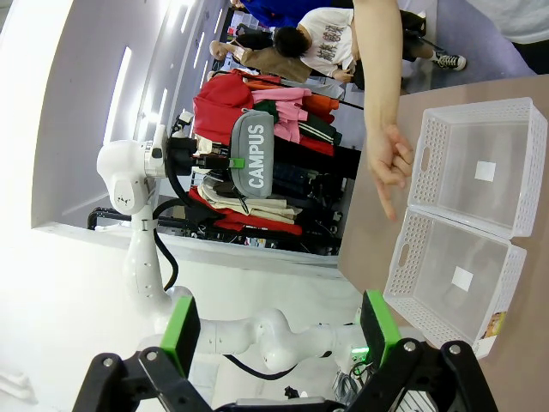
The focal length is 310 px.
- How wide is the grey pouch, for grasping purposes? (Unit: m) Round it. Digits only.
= 0.10
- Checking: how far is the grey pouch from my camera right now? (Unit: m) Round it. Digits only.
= 0.71
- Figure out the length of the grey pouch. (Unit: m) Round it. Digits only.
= 0.21
